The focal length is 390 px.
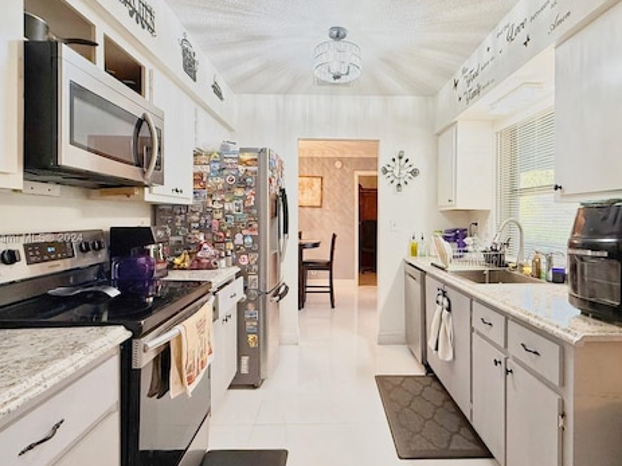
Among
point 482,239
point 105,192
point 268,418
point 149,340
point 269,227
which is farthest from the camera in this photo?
point 482,239

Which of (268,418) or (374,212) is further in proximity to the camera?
(374,212)

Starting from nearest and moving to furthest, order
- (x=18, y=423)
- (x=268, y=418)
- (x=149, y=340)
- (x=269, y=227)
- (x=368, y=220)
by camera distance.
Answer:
(x=18, y=423) → (x=149, y=340) → (x=268, y=418) → (x=269, y=227) → (x=368, y=220)

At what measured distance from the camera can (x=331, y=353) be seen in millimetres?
3717

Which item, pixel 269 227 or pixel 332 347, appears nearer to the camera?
pixel 269 227

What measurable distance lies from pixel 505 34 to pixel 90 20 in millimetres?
2316

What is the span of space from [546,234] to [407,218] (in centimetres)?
149

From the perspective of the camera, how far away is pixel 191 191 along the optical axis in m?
2.79

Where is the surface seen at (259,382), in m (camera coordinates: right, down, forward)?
(-0.37, 1.13, 2.98)

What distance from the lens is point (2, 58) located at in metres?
1.21

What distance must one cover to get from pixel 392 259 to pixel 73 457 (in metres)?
3.37

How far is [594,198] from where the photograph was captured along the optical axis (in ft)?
5.51

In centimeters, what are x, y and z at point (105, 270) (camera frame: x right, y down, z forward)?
(-109, 20, 218)

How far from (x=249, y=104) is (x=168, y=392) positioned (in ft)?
10.8

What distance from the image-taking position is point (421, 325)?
3.28 meters

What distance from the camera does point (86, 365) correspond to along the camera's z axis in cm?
108

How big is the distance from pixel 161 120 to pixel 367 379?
7.72 ft

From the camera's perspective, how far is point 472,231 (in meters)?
3.88

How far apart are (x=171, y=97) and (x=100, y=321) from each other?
1.75 meters

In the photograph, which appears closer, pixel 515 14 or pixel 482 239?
pixel 515 14

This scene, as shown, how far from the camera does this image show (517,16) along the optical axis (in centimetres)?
227

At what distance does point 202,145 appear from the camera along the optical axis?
10.9ft

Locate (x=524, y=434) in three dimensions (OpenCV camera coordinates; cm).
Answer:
(91, 85, 157)
